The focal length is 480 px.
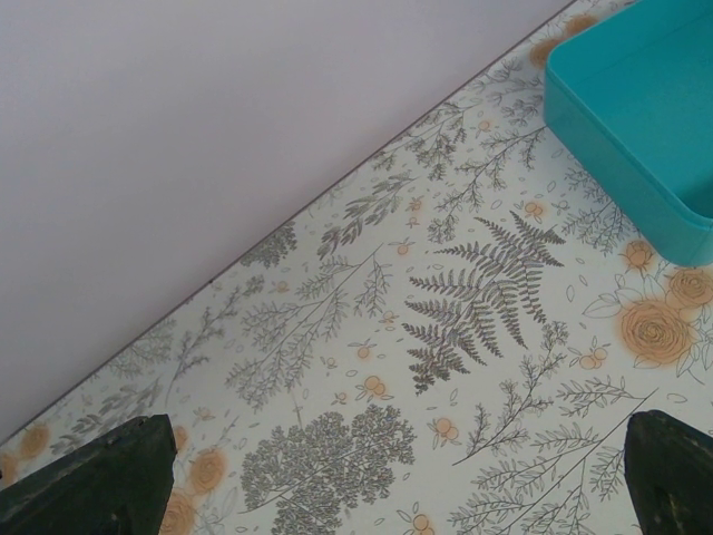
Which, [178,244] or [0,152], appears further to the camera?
[178,244]

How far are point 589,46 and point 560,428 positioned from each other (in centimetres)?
28.9

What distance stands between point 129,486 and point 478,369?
278mm

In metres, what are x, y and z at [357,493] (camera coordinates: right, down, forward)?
(0.001, 0.151, 0.323)

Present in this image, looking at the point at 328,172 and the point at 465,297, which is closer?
the point at 465,297

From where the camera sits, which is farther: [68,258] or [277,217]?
[277,217]

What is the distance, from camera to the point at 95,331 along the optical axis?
0.423 meters

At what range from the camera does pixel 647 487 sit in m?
0.083

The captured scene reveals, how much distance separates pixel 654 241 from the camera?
319mm

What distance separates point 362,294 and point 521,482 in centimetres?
17.4

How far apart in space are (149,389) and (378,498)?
0.705ft

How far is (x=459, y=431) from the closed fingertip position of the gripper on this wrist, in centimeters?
24.3

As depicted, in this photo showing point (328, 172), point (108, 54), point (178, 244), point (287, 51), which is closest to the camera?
point (108, 54)

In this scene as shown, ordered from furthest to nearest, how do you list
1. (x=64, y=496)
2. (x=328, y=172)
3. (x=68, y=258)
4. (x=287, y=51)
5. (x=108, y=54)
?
1. (x=328, y=172)
2. (x=68, y=258)
3. (x=287, y=51)
4. (x=108, y=54)
5. (x=64, y=496)

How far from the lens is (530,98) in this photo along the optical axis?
41.1cm

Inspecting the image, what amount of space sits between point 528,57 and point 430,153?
131mm

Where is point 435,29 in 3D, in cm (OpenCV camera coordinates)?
(6.5, -19.5, 38.9)

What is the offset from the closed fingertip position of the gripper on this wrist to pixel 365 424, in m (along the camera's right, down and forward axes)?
(-0.001, 0.076, 0.246)

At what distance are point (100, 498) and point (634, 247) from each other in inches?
13.78

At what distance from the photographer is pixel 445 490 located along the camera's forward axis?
30.6cm

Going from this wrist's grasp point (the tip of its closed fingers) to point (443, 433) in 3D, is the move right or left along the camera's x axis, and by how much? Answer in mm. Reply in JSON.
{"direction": "right", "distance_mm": 51}

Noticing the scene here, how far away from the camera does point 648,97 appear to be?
1.215ft

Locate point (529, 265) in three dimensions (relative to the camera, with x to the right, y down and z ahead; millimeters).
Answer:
(128, -1, 349)

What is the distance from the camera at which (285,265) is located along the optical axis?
420 millimetres

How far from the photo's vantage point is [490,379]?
1.066ft

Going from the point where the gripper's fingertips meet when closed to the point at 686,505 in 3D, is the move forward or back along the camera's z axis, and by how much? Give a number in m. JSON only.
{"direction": "back", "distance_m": 0.023}

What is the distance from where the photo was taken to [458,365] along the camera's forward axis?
1.103 ft
